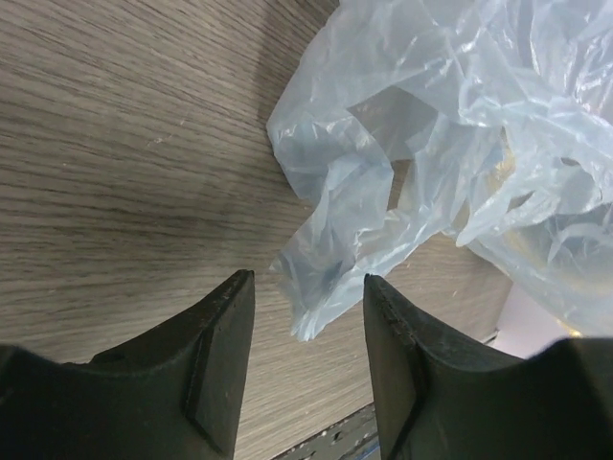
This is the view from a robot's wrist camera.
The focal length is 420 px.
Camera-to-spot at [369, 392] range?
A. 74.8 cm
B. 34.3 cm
B. 34.3 cm
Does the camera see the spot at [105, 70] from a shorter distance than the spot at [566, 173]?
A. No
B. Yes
B. Yes
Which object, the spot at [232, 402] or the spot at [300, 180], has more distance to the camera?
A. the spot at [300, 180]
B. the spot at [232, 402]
A. the spot at [300, 180]
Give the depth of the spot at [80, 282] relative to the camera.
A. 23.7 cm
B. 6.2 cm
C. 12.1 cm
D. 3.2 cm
C. 12.1 cm
